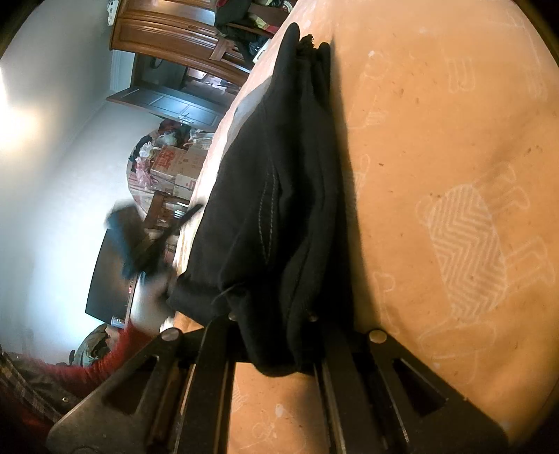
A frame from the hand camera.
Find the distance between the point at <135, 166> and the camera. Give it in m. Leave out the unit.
1.71

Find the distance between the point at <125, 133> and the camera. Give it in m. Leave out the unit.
1.78

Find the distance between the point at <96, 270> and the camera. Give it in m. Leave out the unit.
1.23

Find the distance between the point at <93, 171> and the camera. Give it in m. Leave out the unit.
1.51

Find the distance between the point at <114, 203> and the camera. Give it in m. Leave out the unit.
1.57

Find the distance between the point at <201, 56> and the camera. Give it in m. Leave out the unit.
1.43

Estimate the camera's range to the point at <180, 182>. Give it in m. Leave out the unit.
1.72

